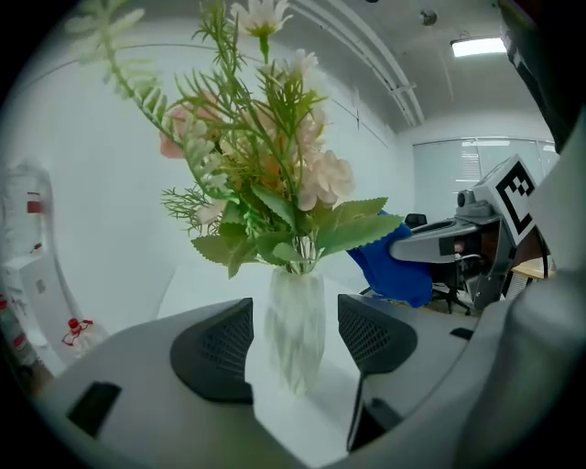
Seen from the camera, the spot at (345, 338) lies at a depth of 73 mm.
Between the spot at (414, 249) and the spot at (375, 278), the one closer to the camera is the spot at (414, 249).
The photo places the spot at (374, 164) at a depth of 1381 mm.
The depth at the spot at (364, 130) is 1263 mm.
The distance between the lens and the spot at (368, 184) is 1328 mm.
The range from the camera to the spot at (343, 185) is 108 mm.
